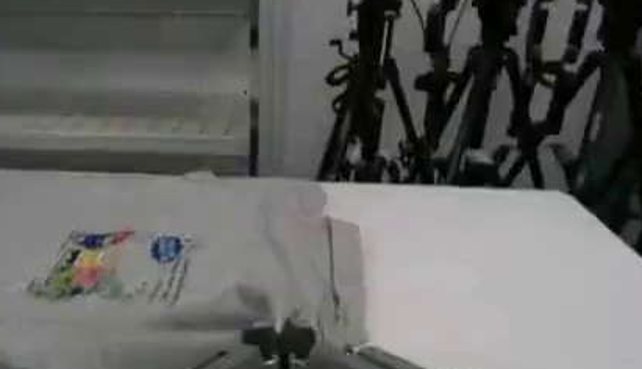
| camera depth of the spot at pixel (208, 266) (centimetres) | 51 |
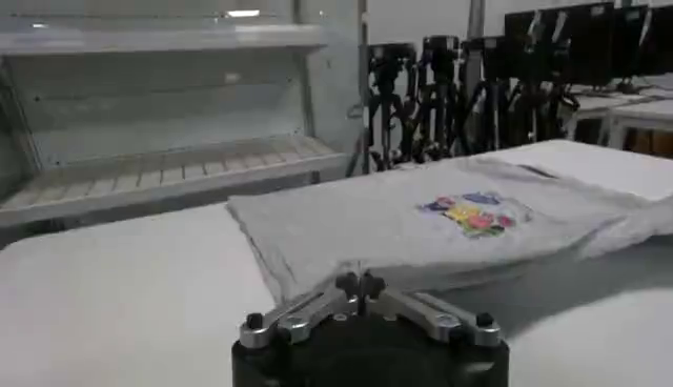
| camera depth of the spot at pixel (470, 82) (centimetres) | 161 |
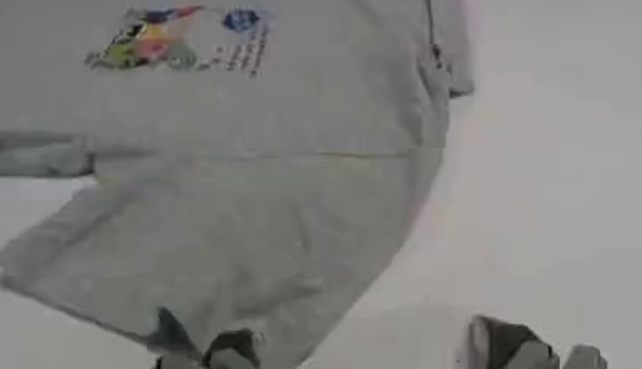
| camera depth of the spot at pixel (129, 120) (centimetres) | 40 |
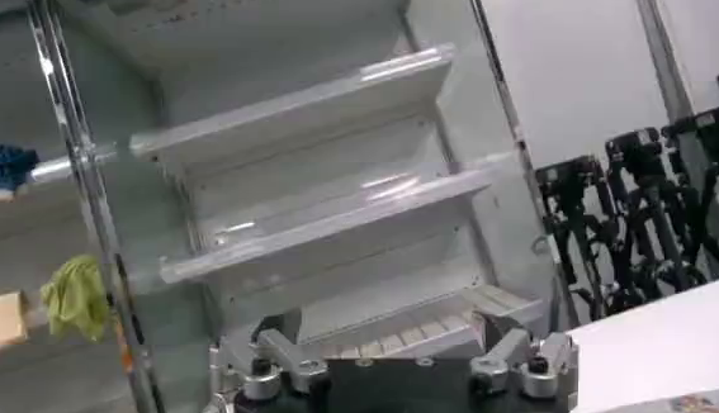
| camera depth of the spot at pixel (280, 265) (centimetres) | 140 |
